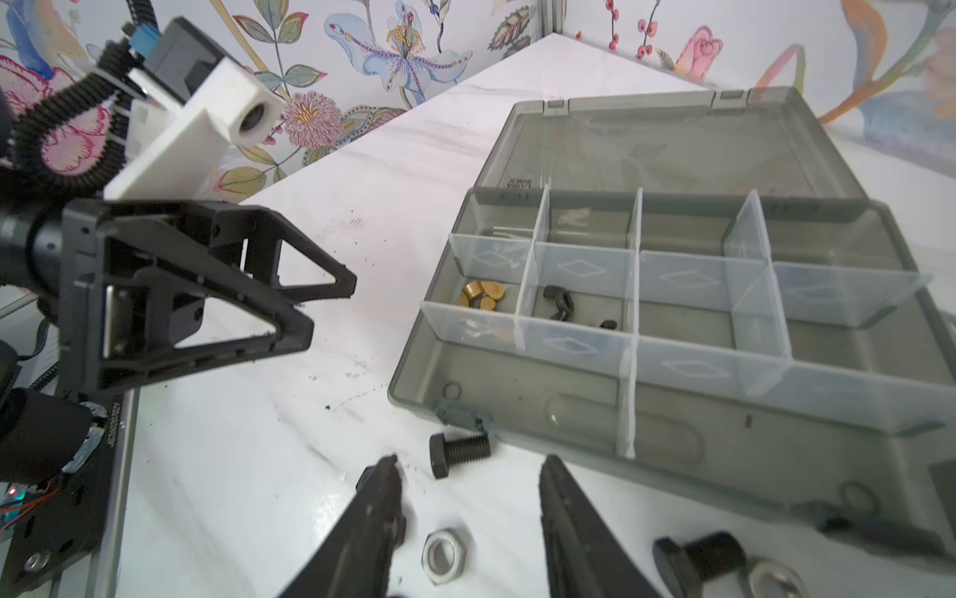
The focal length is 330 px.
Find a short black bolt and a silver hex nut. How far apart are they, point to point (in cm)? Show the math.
Short black bolt: at (459, 452), depth ≈ 22.5 cm
Silver hex nut: at (444, 556), depth ≈ 20.6 cm
Gap in the image plane ≈ 5.2 cm
Depth gap = 22.5 − 20.6 = 1.9 cm
Straight-line distance = √(gap in the image plane² + depth gap²) = √(5.2² + 1.9²) = 5.5 cm
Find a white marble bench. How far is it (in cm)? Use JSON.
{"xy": [232, 467], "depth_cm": 27.2}
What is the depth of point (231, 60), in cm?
15.9
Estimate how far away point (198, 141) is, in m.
0.17
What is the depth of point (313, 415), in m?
0.28
